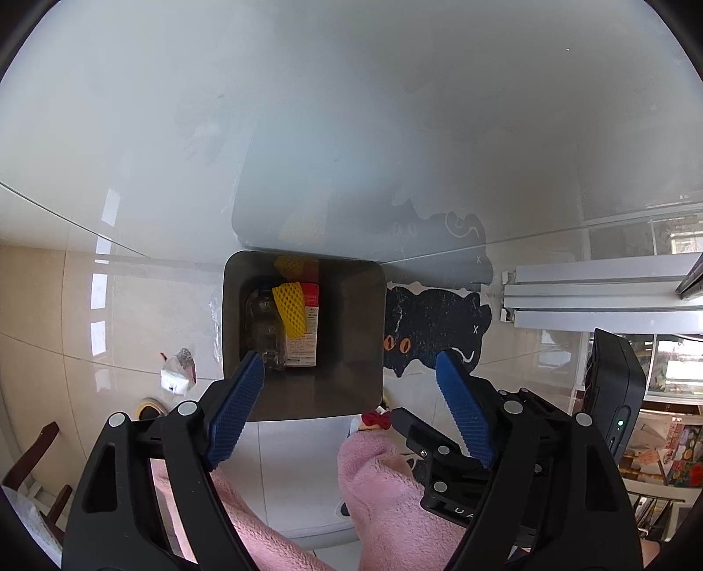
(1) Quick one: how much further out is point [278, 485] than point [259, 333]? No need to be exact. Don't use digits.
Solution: nineteen centimetres
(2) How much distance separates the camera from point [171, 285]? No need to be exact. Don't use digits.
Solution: fifty-four centimetres
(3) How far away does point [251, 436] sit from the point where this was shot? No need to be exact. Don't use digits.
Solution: sixty centimetres
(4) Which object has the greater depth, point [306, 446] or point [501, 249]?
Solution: point [306, 446]
